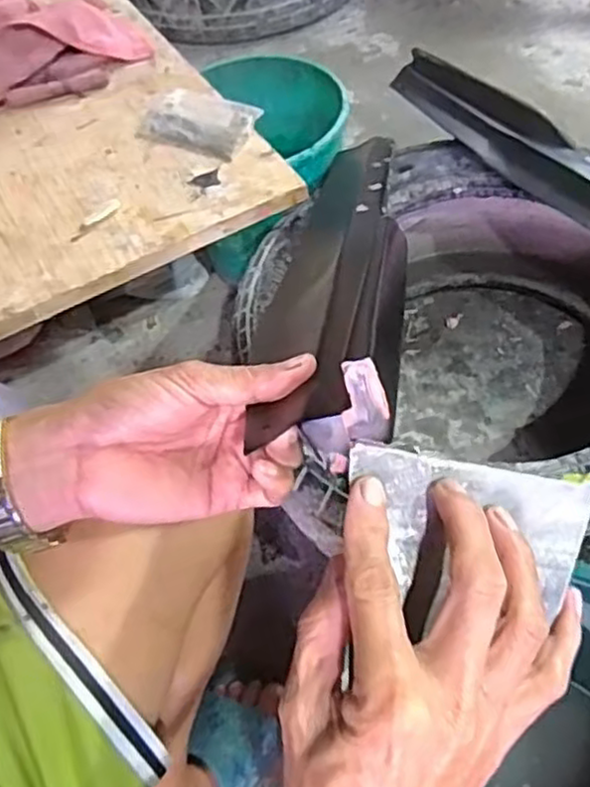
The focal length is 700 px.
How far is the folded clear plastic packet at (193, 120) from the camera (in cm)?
73.6
